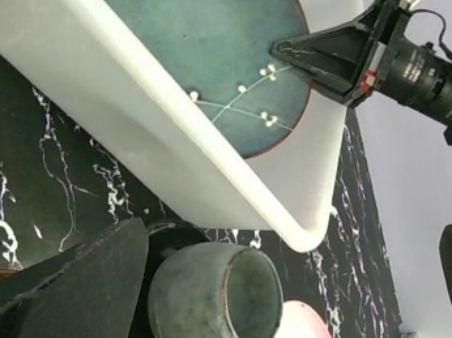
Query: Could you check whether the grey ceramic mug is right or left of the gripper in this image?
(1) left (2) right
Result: 1
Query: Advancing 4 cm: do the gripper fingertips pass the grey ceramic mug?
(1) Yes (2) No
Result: 2
